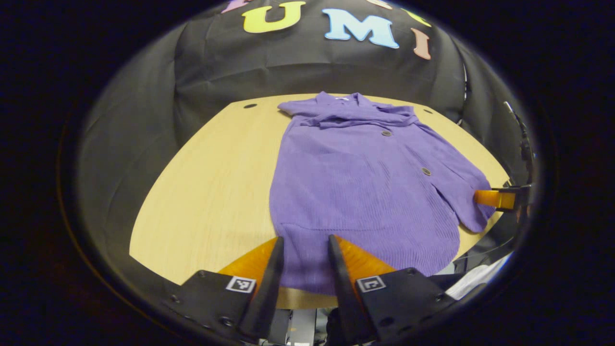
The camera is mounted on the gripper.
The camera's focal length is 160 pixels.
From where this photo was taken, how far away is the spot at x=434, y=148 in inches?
Its depth is about 11.1 inches.
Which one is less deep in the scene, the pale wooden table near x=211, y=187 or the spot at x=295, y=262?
Looks like the spot at x=295, y=262.
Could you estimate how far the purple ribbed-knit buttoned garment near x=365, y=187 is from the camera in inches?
It's 8.2 inches away.
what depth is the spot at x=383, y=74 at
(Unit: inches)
Close to 22.6 inches.
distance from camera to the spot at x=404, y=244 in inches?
5.3 inches or so.
